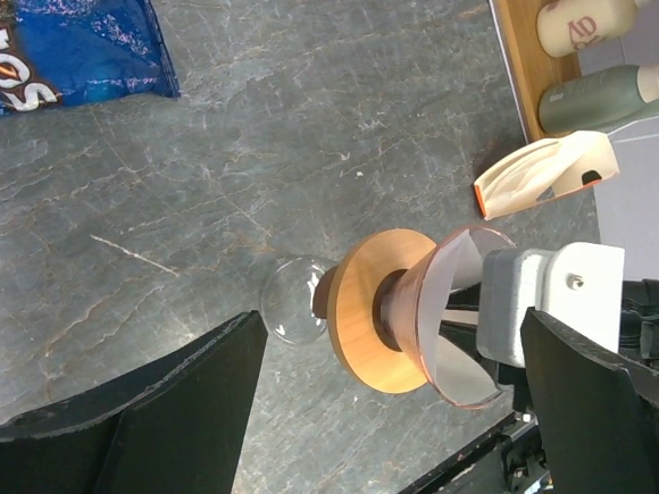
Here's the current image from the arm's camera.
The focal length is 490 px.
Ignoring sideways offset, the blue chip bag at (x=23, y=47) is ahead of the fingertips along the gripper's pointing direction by 22.5 cm.
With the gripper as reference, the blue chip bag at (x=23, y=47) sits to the left.
